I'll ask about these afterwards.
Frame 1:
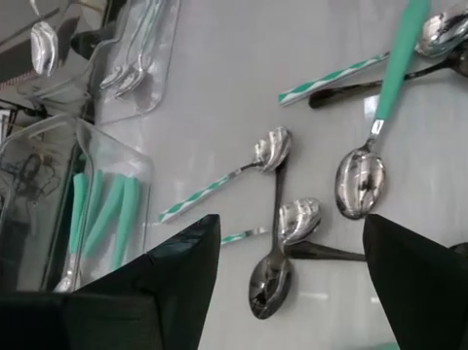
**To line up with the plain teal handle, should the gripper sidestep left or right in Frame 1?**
Right

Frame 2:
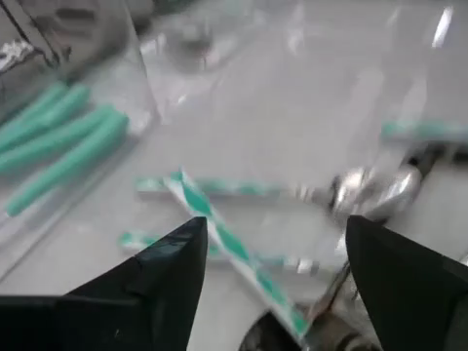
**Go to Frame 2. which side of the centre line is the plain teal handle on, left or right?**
Left

